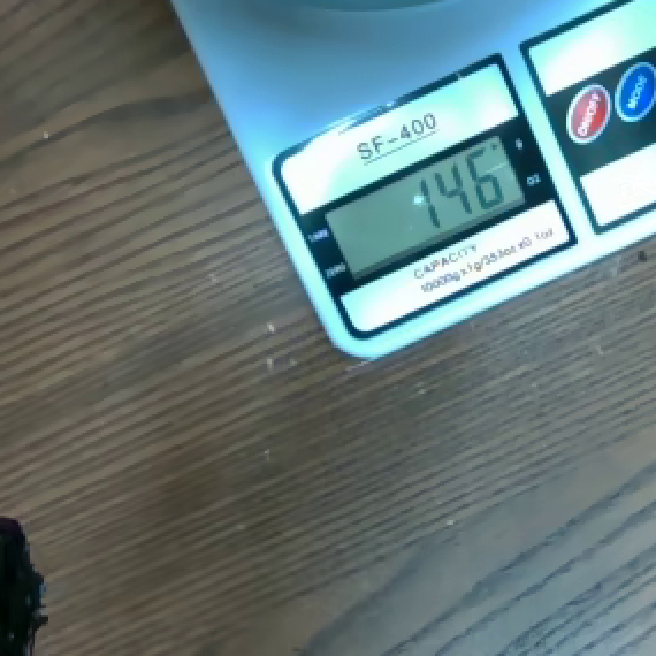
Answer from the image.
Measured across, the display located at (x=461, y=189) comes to 0.020 m.
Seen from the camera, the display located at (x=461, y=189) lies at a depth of 0.205 m.
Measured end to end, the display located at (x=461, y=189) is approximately 0.052 m.
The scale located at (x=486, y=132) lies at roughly 0.203 m from the camera.
